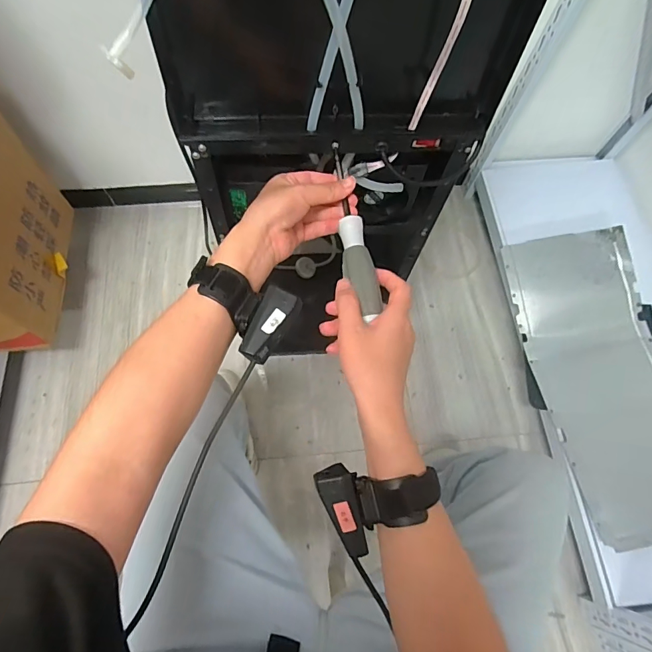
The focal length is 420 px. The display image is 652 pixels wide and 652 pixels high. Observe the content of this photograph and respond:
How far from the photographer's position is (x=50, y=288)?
956 millimetres

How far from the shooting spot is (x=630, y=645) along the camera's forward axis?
31.95 inches

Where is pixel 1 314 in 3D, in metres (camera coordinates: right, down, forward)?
(-0.643, -0.022, 0.816)

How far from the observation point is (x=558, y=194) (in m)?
1.27

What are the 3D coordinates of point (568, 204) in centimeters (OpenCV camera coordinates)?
(70.3, -35.3, 125.4)

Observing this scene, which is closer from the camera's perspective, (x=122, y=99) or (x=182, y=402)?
(x=182, y=402)

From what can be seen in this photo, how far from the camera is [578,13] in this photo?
88.9 cm

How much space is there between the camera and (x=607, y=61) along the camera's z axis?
1.06 m

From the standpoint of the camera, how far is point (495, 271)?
128.1 centimetres

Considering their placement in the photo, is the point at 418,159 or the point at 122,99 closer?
the point at 418,159

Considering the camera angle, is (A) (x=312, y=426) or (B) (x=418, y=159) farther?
(A) (x=312, y=426)

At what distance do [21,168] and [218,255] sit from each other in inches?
30.89

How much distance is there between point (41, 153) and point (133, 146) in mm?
227

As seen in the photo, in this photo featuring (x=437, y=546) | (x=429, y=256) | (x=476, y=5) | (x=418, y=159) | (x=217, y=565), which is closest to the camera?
(x=437, y=546)

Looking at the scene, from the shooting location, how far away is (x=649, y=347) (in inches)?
41.35

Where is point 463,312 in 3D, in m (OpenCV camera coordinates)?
(0.395, -0.038, 1.232)

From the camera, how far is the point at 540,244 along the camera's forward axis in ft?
3.58

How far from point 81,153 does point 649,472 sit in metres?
1.63

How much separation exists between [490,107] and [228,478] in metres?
0.52

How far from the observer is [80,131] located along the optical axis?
3.529 feet

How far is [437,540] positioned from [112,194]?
1275 mm

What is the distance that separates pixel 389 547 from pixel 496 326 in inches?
38.80

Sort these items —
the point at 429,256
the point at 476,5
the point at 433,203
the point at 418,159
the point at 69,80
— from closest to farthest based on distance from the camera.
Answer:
the point at 476,5 → the point at 418,159 → the point at 433,203 → the point at 69,80 → the point at 429,256
